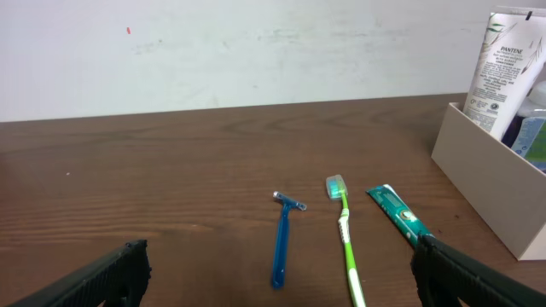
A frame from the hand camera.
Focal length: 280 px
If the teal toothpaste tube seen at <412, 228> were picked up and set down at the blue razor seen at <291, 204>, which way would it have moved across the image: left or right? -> left
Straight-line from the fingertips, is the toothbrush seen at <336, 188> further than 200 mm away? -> yes
